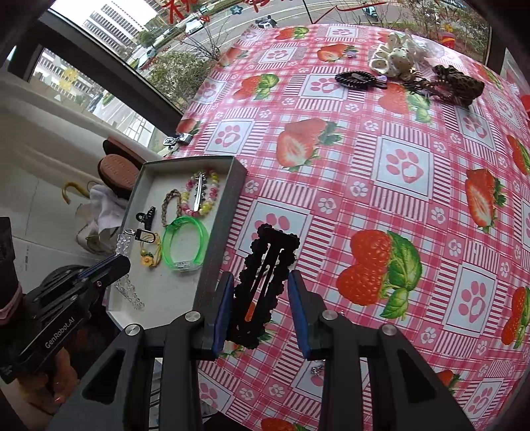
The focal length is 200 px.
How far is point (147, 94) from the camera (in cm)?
54.5
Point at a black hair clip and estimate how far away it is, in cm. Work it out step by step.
Location: (278, 246)
Endpoints: (239, 279), (279, 294)
Apparent size = √((279 - 239)² + (294 - 279)²) = 43 px
True size ≈ 2.7 cm
Depth = focal length · true size / apparent size = 200 · 2.7 / 43 = 12.6 cm
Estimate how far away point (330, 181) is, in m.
0.216
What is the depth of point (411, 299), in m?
0.151
